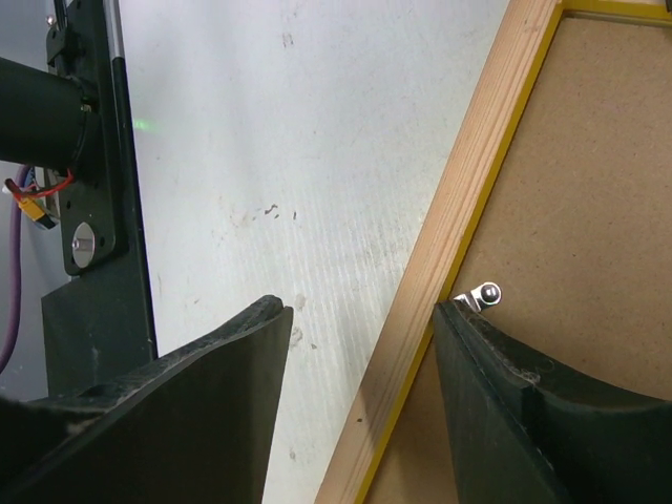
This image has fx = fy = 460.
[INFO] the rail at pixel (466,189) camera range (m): 0.144
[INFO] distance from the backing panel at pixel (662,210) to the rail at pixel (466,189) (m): 0.055
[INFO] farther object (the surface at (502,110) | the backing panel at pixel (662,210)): surface at (502,110)
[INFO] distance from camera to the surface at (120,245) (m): 0.297
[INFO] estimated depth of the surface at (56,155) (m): 0.313
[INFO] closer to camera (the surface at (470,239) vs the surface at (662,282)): surface at (662,282)
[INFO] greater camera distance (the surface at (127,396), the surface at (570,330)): surface at (570,330)
